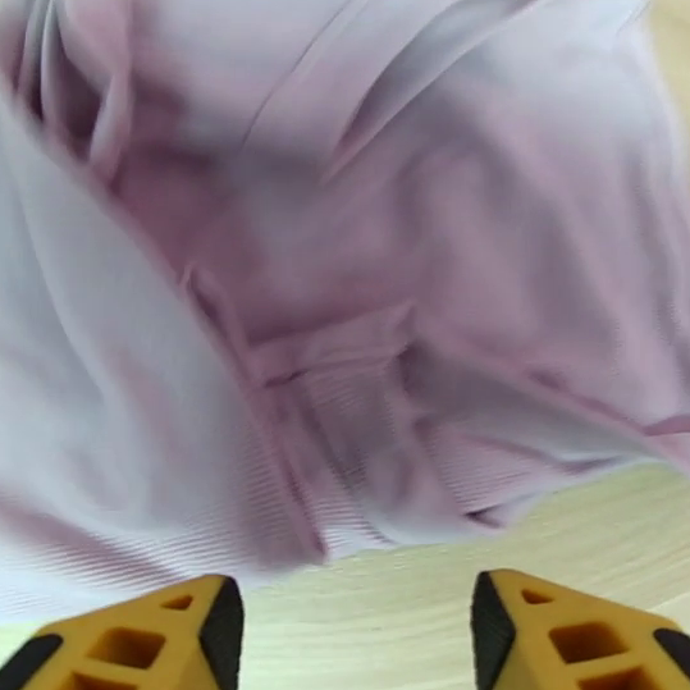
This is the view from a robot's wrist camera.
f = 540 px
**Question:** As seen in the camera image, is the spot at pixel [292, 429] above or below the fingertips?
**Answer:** Above

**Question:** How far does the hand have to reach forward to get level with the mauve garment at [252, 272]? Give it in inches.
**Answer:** 3.8 in

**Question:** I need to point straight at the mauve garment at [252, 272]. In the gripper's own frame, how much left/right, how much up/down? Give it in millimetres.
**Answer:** Left by 32 mm / up by 26 mm

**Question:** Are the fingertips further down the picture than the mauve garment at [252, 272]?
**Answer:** Yes

